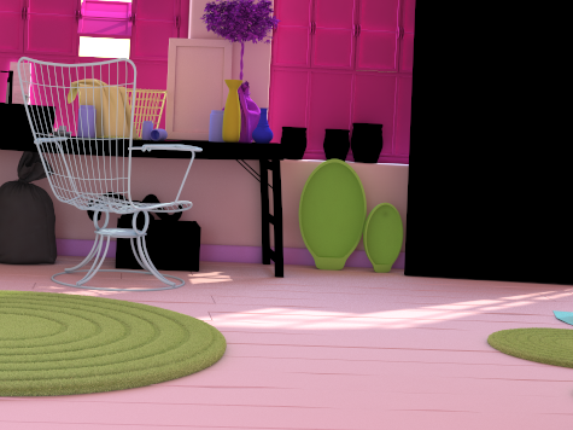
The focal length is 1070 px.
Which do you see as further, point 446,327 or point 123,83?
point 123,83

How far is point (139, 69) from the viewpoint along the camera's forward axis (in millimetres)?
7250

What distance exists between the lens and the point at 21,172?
6469 millimetres

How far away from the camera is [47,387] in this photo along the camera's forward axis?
11.4 ft

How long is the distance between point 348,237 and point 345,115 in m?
0.89

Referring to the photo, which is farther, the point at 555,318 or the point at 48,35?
the point at 48,35

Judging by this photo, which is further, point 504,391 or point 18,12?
point 18,12

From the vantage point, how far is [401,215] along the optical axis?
739cm

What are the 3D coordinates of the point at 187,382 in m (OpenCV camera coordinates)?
(-0.35, 0.59, 3.78)

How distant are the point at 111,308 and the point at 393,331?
1306 millimetres

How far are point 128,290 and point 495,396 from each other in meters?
2.44

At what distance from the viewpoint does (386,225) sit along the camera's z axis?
723 cm

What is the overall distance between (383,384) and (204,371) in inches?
25.7

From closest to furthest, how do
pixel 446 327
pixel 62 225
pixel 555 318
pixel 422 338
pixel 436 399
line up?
pixel 436 399 < pixel 422 338 < pixel 446 327 < pixel 555 318 < pixel 62 225

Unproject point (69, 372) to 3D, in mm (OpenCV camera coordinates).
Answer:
(-731, 530, 3579)

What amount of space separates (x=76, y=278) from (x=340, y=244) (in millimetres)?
1952

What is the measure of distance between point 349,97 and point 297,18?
654 mm

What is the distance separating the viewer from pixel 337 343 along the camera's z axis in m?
4.64

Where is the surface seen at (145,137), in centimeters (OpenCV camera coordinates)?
(-88, -48, 660)

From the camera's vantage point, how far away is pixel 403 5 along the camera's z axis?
7.48 m

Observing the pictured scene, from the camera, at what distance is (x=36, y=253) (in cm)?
649

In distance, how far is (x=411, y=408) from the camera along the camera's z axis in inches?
142

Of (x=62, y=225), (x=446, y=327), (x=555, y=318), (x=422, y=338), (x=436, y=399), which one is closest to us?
(x=436, y=399)
